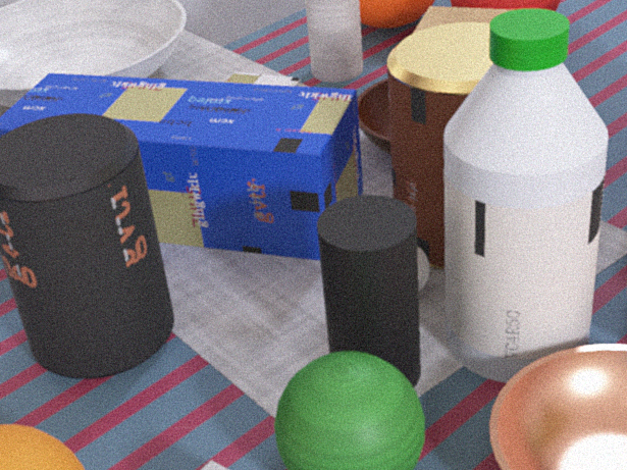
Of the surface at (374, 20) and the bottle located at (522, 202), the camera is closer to the bottle located at (522, 202).
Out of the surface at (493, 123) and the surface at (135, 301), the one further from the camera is the surface at (135, 301).
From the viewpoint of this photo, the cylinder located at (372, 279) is 41.6 cm away.
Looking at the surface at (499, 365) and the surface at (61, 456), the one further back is the surface at (499, 365).
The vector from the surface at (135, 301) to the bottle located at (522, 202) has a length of 18.2 cm.
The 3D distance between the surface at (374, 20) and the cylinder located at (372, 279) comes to 39.6 cm.
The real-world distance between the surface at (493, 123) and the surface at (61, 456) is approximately 20.9 cm.
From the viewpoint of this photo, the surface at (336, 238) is 41.6 cm away.
